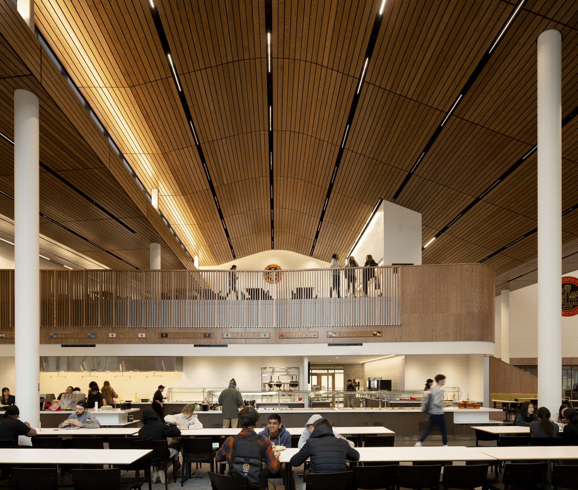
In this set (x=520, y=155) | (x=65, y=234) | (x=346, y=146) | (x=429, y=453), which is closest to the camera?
(x=429, y=453)

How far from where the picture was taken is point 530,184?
12742 mm

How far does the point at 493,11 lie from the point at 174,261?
49.8ft

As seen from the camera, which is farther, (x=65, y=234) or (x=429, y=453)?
(x=65, y=234)

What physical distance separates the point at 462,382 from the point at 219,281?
23.5 ft

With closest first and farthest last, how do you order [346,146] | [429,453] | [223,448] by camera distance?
[223,448] < [429,453] < [346,146]

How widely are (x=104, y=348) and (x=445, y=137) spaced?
32.5ft

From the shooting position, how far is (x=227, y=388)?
11750 millimetres

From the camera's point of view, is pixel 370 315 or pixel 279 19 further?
pixel 370 315

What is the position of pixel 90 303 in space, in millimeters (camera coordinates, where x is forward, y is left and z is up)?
(14289, 5226, -1534)

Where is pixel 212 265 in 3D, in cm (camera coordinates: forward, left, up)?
(2714, 383, -102)

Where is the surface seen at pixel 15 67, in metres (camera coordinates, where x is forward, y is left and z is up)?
(6.84, 3.45, 2.24)

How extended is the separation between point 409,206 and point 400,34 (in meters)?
7.31

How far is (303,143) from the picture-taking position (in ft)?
48.0

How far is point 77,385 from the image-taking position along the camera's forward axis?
58.2 ft

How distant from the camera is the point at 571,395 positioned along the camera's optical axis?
2367cm

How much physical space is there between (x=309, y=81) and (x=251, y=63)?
135 cm

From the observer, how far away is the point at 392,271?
13.7 meters

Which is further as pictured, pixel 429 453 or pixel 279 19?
pixel 279 19

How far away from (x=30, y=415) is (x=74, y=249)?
1162 centimetres

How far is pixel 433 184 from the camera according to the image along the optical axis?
13.9 meters

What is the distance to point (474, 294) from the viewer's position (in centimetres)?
1305

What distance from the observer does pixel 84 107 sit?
28.3 feet
